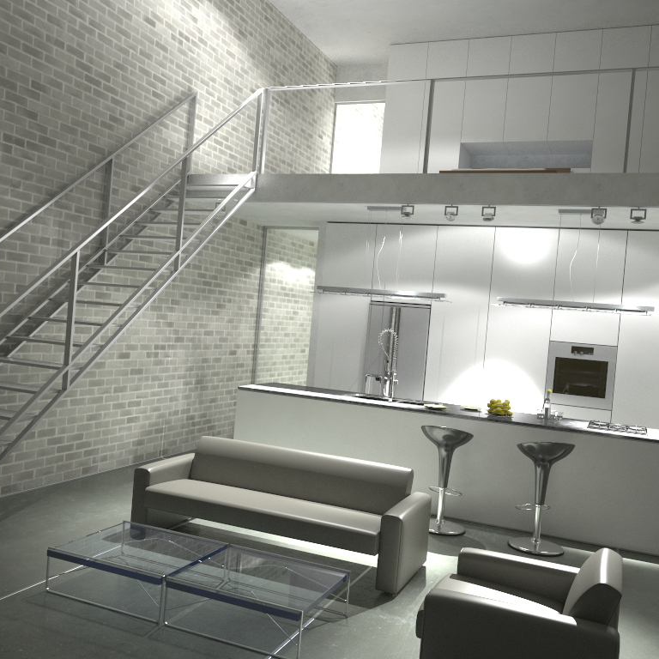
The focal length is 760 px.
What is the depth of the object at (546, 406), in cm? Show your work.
Opposite edges: (548, 389), (546, 419)
Real size ≈ 29.3 cm
Size in the image = sqrt((548 - 546)^2 + (419 - 389)^2) = 30 px
Depth = focal length * real size / size in the image = 760 * 29.3 / 30 = 742.3 cm
